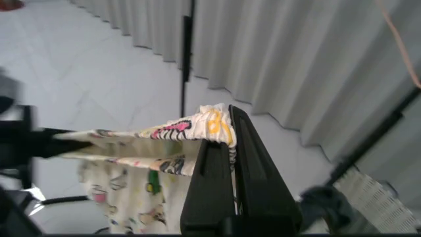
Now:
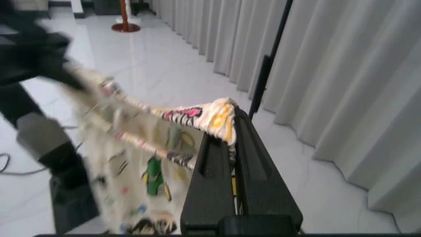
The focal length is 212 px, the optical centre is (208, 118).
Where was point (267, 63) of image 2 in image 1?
[187, 24]
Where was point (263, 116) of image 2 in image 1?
[197, 84]
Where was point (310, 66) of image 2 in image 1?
[232, 24]
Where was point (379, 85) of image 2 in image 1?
[296, 34]
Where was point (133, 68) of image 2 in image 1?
[30, 56]
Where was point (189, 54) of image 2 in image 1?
[101, 30]
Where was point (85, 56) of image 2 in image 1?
out of view
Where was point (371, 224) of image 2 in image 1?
[306, 159]
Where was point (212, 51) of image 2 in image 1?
[126, 24]
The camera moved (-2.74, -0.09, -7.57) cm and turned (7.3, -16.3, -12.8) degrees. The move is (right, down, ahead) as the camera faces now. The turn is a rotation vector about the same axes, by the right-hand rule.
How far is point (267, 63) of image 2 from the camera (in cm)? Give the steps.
Same point in image 1: (187, 24)
Lens distortion: small
With the camera's turn undone = (187, 24) rotated by (-7.3, 16.3, 12.8) degrees = (265, 57)
Parallax in y = 57 − 63 = -6 px, too small to triangulate
Depth ≈ 89.8 cm
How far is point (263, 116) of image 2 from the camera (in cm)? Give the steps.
Same point in image 1: (197, 84)
Lens distortion: small
With the camera's turn undone = (197, 84) rotated by (-7.3, 16.3, 12.8) degrees = (263, 116)
Parallax in x = 263 − 263 = 0 px, too small to triangulate
Depth ≈ 179.7 cm
